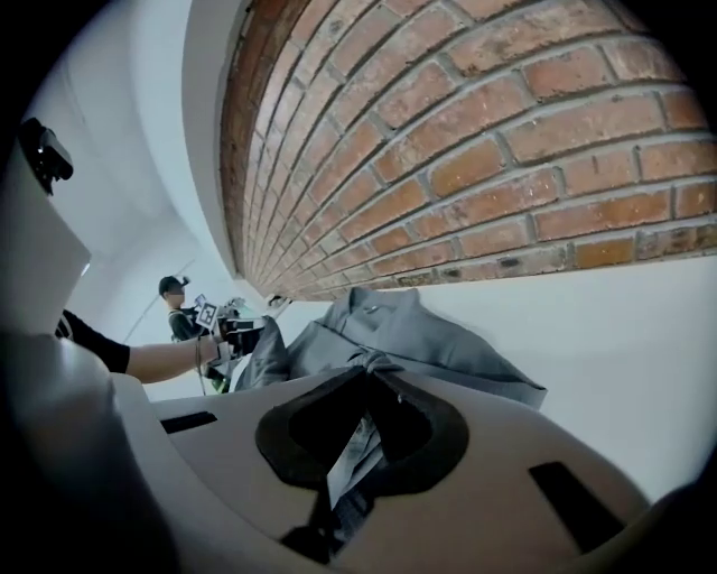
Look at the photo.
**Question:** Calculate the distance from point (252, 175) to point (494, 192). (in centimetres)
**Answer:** 64.0

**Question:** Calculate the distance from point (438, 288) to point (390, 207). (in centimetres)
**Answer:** 16.8

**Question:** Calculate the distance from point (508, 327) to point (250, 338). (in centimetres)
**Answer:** 50.4

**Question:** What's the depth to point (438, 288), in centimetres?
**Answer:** 27.4

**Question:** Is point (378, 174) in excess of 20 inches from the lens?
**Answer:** nope

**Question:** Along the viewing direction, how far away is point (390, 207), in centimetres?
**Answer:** 29.3

